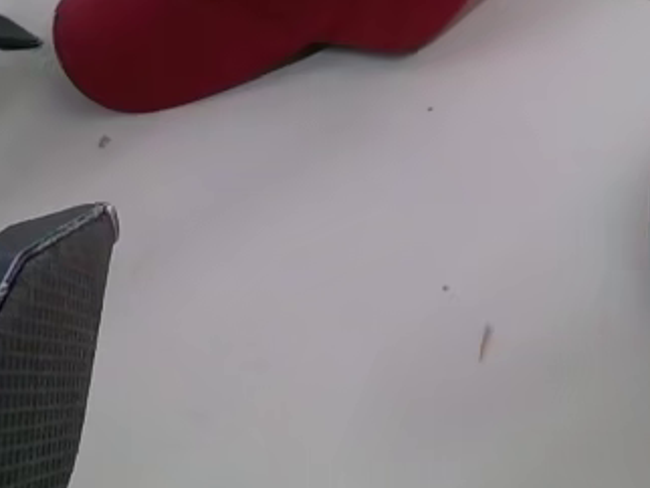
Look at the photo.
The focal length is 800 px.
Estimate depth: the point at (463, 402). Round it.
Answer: I'd estimate 10 inches.
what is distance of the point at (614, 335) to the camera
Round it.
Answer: Maybe 10 inches.
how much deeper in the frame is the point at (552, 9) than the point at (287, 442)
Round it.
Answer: The gap is 4 inches.
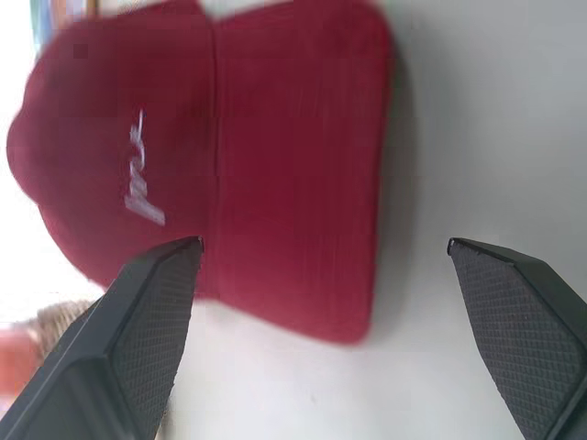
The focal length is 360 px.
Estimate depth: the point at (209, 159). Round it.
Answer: I'd estimate 7 inches.
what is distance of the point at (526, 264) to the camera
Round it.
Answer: Maybe 3 inches.
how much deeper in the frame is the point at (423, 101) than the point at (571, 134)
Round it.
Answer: The gap is 1 inch.
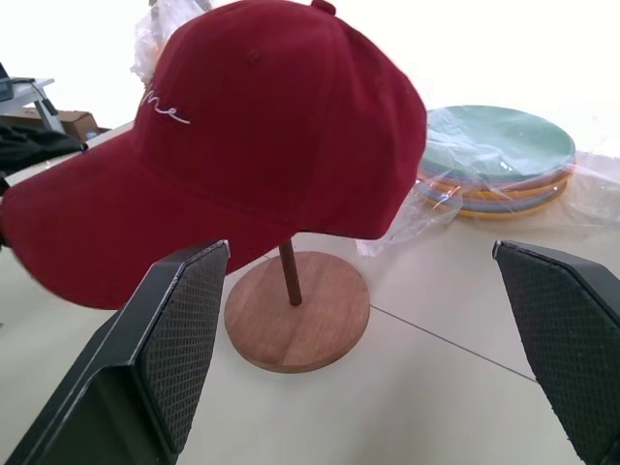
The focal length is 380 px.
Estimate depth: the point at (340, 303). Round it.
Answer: I'd estimate 14 inches.
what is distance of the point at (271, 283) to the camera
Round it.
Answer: Maybe 16 inches.
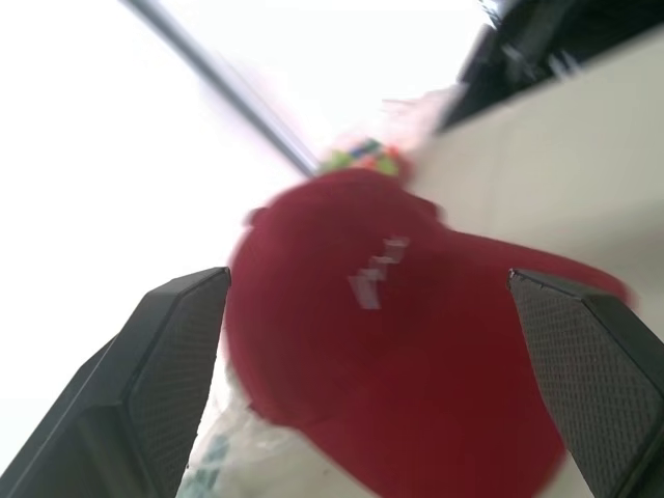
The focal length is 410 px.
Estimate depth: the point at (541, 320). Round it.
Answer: I'd estimate 4 inches.
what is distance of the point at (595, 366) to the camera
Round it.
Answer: Maybe 3 inches.
